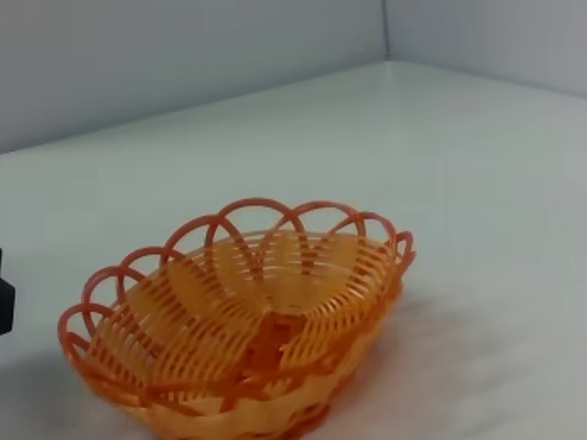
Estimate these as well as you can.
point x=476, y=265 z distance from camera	20.0 in
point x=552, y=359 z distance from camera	16.2 in
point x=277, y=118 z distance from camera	32.7 in
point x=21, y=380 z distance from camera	17.9 in
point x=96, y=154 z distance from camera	31.8 in
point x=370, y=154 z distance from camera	27.8 in
